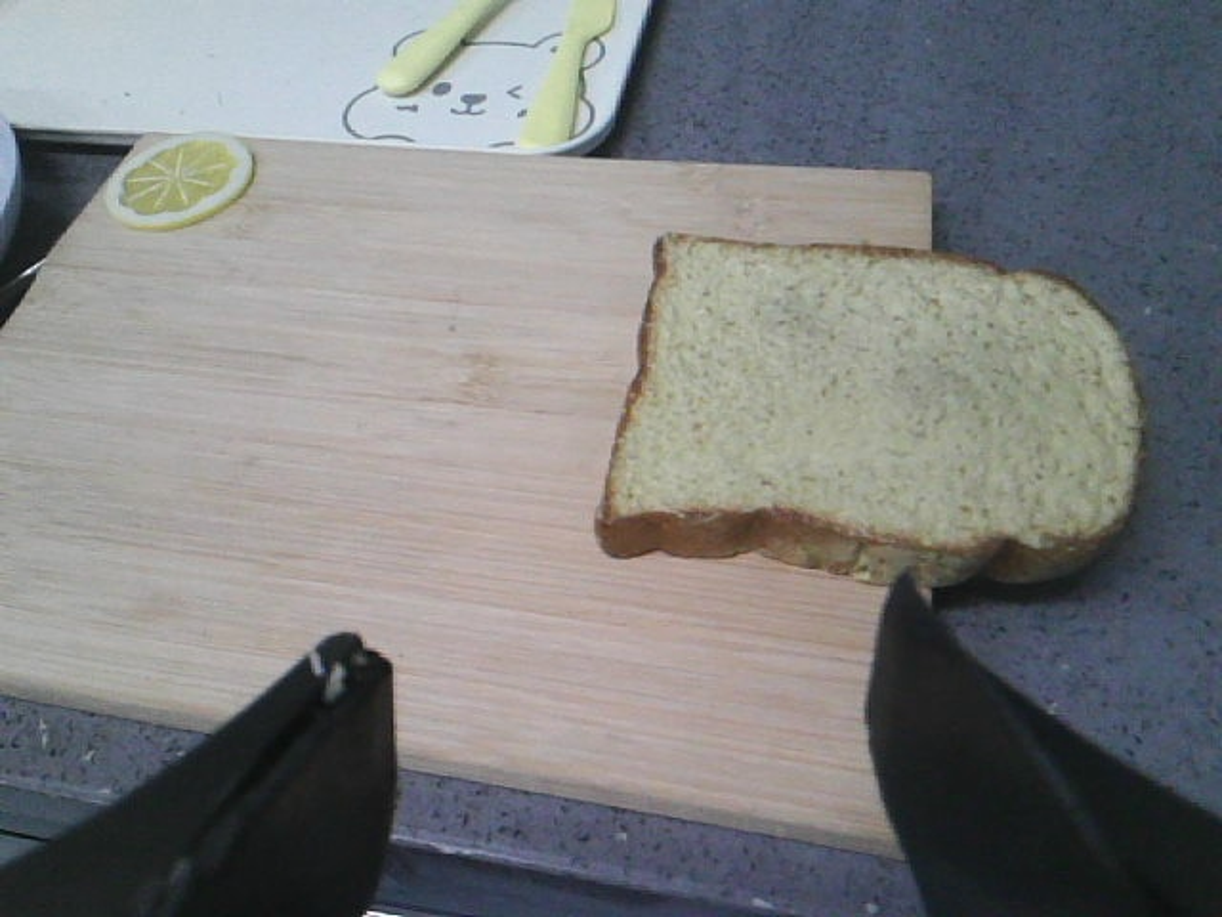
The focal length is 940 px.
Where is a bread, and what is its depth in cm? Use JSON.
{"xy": [877, 409], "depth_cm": 26.3}
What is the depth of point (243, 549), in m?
0.28
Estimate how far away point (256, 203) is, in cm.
37.4
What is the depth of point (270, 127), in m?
0.43
